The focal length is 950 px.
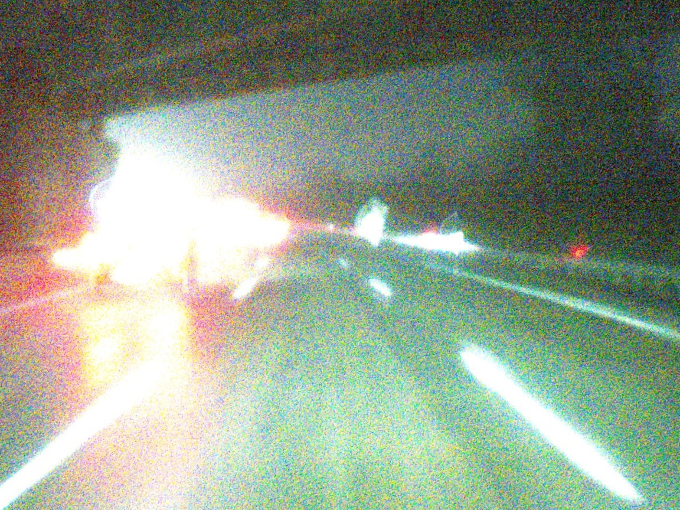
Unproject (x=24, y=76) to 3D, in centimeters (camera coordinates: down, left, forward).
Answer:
(-549, 1016, 3091)

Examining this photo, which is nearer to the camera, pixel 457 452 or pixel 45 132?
pixel 457 452

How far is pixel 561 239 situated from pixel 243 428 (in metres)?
46.2

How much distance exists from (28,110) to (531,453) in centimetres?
2025

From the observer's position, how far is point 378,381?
958cm

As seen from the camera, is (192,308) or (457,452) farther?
(192,308)

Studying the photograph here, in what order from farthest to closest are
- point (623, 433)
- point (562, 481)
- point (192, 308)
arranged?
1. point (192, 308)
2. point (623, 433)
3. point (562, 481)

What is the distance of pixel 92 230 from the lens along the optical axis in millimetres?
18648

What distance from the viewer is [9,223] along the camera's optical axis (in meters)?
23.2

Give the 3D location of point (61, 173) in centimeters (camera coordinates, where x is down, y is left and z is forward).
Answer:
(-225, 805, 2777)

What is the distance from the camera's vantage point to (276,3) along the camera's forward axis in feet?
59.3

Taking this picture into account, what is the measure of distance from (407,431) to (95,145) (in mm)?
26628

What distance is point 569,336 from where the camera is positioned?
1375 cm

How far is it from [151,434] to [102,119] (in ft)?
96.5

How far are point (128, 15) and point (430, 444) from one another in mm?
19636

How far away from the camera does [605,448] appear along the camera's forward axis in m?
6.57

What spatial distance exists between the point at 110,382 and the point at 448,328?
6.44 metres

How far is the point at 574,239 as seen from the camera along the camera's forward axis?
2030 inches

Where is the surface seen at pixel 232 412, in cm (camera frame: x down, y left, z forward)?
(122, 87, 784)

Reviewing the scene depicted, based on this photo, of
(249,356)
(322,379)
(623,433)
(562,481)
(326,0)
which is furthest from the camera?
(326,0)

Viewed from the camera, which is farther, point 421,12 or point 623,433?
point 421,12

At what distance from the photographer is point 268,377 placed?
967 cm

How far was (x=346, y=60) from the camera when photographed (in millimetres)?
21872
